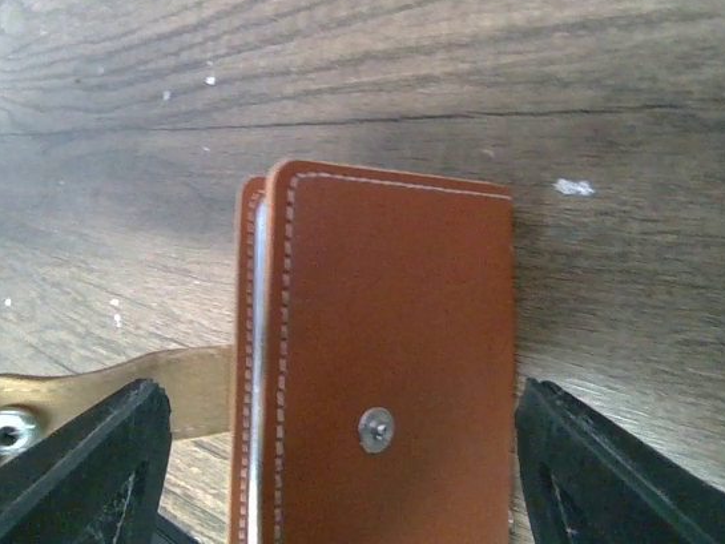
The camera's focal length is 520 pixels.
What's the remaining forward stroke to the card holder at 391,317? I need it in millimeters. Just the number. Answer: 22
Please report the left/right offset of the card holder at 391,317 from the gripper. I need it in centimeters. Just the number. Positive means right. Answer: +1.0
